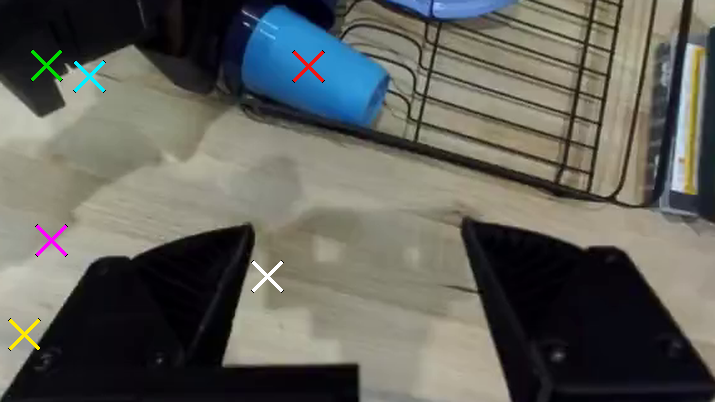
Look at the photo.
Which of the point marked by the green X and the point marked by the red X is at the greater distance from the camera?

the point marked by the red X

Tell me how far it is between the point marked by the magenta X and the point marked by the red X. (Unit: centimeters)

About 27.9 cm, straight-line.

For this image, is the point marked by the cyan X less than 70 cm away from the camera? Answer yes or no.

Yes

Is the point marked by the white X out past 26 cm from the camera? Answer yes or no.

Yes

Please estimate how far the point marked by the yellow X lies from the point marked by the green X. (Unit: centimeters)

It's about 29.0 cm.

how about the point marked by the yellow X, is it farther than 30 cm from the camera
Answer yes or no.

Yes

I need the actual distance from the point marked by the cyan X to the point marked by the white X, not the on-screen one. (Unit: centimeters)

I get 24.7 cm.

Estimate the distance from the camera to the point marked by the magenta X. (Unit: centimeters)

40.7 cm from the camera.

